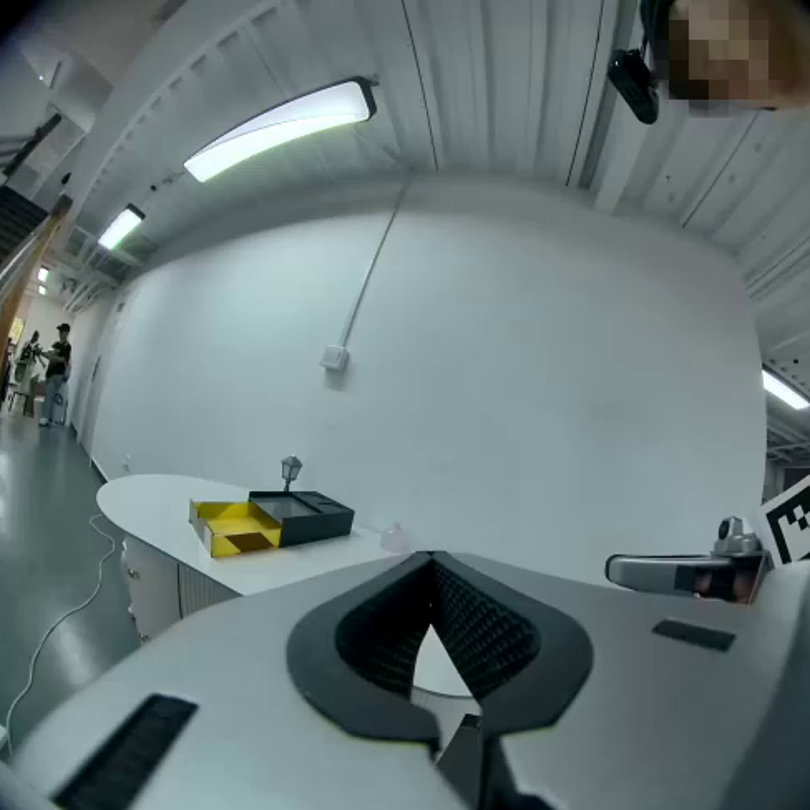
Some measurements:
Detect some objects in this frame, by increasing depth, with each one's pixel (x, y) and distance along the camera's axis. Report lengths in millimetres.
- yellow and black box: [266, 520], 590 mm
- small black lantern: [291, 467], 791 mm
- white wall socket: [334, 357], 907 mm

